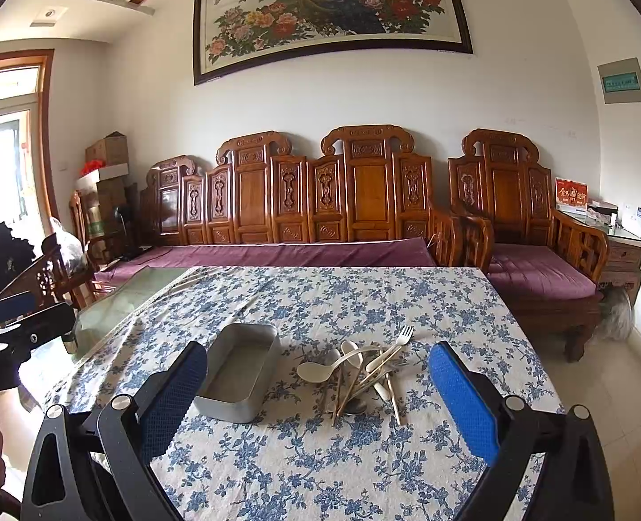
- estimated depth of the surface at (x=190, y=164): 1709 mm
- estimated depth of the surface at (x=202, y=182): 1720 mm
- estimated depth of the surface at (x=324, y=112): 1462 mm
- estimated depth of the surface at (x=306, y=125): 1509 mm
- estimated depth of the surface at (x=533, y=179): 1211 mm
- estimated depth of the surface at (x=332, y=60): 1331 mm
